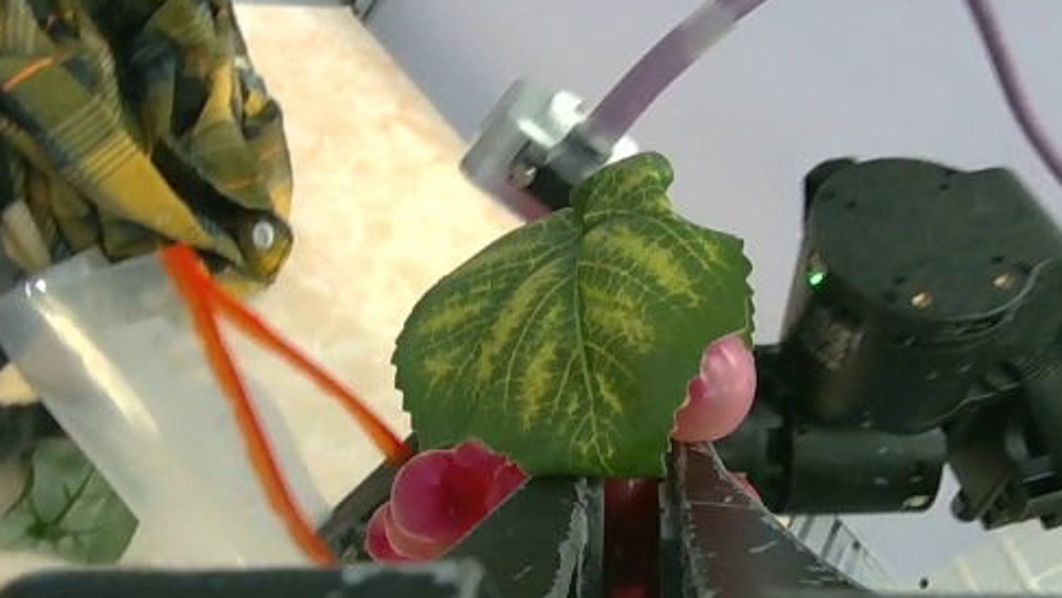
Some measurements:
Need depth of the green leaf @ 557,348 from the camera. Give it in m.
Approximately 0.107 m.
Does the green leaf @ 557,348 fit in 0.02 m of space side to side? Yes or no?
No
